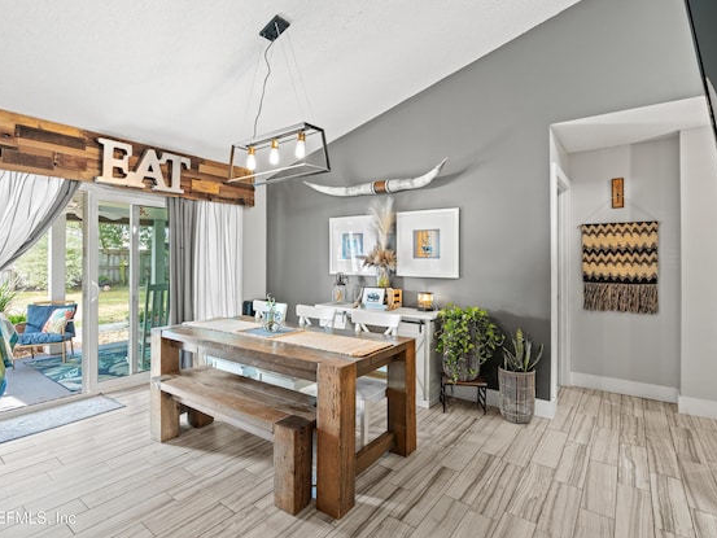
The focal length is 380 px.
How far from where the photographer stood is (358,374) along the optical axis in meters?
2.13

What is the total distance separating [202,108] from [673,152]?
4204 millimetres

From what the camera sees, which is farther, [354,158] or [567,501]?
[354,158]

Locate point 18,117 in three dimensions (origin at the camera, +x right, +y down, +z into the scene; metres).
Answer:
(-2.66, -1.19, 2.91)

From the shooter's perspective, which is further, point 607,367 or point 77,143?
point 607,367

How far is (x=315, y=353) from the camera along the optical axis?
2210mm

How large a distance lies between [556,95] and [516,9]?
2.43 feet

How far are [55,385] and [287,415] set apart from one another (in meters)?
3.18

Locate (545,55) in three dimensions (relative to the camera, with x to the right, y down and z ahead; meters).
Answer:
(1.57, -1.80, 3.26)

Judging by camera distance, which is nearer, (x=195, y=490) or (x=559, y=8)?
(x=195, y=490)

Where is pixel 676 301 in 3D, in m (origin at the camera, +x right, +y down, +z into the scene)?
(2.81, 0.29, 3.49)

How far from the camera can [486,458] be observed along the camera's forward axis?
8.34ft

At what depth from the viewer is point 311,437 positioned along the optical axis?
206cm

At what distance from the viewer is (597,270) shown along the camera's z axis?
3.80 meters

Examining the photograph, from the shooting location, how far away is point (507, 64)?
11.2 feet

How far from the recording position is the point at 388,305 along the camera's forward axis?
3.78 m

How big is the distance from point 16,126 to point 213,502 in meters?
3.15

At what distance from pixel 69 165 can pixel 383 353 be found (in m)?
3.09

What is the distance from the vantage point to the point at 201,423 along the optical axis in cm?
293

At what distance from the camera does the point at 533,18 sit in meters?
3.19

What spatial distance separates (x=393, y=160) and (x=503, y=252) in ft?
4.90

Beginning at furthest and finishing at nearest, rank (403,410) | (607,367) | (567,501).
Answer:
1. (607,367)
2. (403,410)
3. (567,501)

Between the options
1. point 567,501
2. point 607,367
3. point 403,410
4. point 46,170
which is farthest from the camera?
point 607,367
